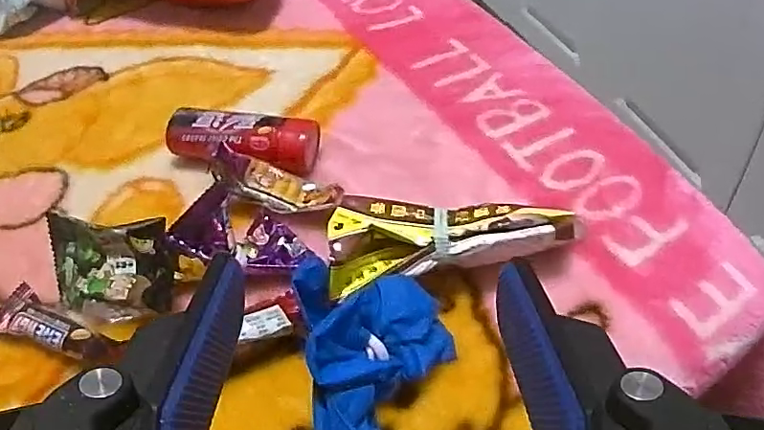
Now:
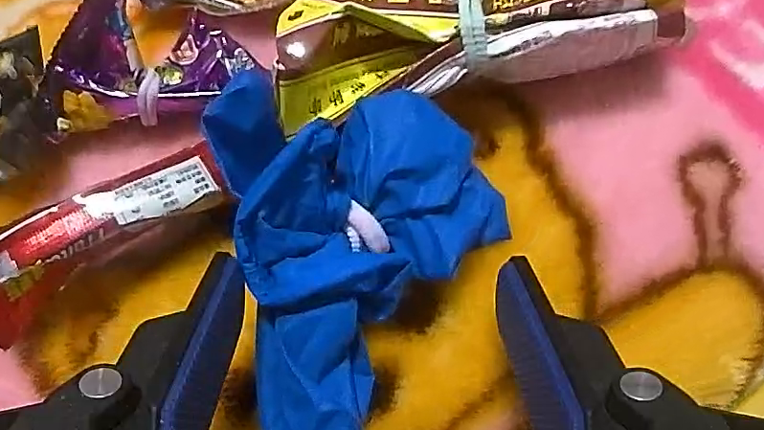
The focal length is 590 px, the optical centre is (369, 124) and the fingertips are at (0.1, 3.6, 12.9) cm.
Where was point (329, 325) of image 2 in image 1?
[360, 398]
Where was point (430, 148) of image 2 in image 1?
[415, 306]
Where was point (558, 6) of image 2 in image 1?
[493, 224]
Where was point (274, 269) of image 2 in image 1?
[329, 365]
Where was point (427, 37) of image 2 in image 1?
[414, 243]
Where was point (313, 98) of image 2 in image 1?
[348, 275]
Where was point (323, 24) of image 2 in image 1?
[356, 234]
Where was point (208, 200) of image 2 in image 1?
[285, 330]
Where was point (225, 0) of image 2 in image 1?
[282, 201]
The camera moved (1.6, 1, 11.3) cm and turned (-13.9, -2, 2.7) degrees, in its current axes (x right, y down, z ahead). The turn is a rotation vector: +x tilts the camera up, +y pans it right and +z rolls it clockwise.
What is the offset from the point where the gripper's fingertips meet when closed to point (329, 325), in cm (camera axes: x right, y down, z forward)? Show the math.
In image 1: (360, 398)
Lens distortion: too large to triangulate
Depth ≈ 11.6 cm
Right of the camera = (x - centre x) × depth / focal length = (329 - 369) × 11.6 / 590 = -0.8 cm
Down from the camera = (y - centre y) × depth / focal length = (325 - 124) × 11.6 / 590 = 4.0 cm
From the fingertips = (right, down, depth) - fingertips = (-0.8, 4.0, 11.6) - (0.1, 3.6, 12.9) = (-0.9, 0.4, -1.3) cm
Is that point where the fingertips would close? yes
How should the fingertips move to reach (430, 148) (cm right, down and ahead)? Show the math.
In image 1: (415, 306)
Lens distortion: small
With the camera's turn undone = (415, 306) rotated by (13.9, 2, -2.7) degrees = (438, 155)
Shift in x = 438 - 430 = 8 px, too small to triangulate
Depth ≈ 13.6 cm
Right of the camera = (x - centre x) × depth / focal length = (430 - 369) × 13.6 / 590 = 1.4 cm
Down from the camera = (y - centre y) × depth / focal length = (148 - 124) × 13.6 / 590 = 0.6 cm
From the fingertips = (right, down, depth) - fingertips = (1.4, 0.6, 13.6) - (0.1, 3.6, 12.9) = (1.3, -3.0, 0.7) cm
Is that point where the fingertips would close? no
